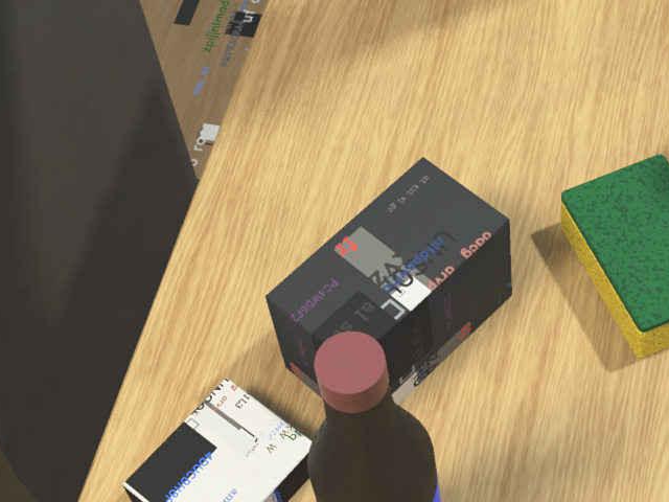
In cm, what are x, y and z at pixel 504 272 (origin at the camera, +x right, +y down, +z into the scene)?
(9.9, 1.3, 88.4)

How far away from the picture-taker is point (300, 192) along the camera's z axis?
0.975 metres

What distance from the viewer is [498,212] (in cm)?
84.9

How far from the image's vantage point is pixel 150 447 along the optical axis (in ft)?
2.906

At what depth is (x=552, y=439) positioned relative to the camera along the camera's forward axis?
2.816 feet

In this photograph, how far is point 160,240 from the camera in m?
1.658

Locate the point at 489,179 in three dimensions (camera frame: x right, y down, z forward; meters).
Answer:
(0.099, -0.046, 0.963)

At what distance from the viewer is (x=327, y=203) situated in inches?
38.09

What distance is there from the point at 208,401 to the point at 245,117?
229mm

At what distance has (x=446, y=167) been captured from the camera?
97.2cm

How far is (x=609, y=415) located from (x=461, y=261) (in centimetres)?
12.7

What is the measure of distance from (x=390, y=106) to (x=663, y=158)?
0.625 feet

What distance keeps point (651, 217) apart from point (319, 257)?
202mm

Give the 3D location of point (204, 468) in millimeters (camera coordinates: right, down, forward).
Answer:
(-72, 120, 843)

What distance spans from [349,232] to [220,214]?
5.71 inches

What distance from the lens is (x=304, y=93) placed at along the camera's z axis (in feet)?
3.346

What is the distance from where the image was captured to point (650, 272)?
86.9 centimetres

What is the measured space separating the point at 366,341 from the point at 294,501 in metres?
0.242
